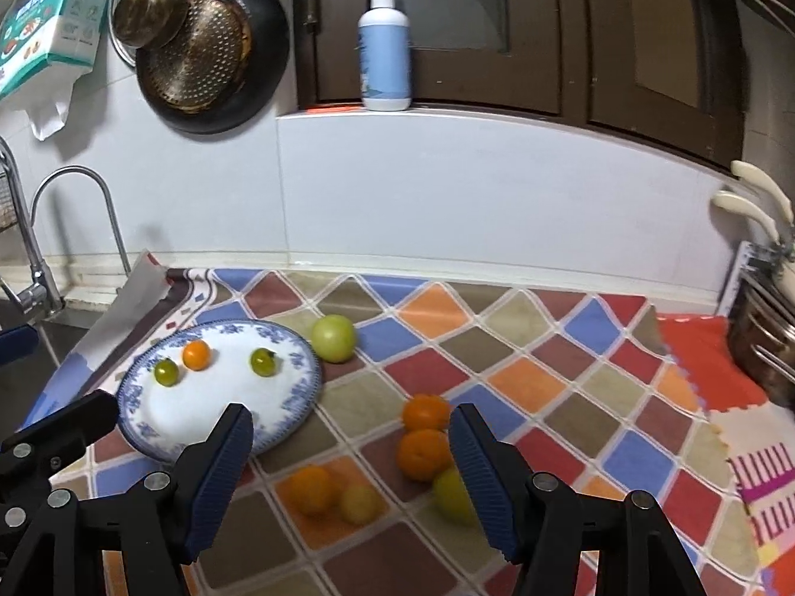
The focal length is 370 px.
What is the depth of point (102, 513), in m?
0.061
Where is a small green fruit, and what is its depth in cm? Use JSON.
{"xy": [263, 362], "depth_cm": 35.6}
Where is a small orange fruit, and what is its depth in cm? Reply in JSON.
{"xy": [196, 354], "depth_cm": 36.3}
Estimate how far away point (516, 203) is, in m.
0.402
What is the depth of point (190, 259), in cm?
53.0
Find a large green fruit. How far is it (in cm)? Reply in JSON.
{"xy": [334, 338], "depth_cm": 36.8}
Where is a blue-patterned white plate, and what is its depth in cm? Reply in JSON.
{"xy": [287, 406], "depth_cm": 31.9}
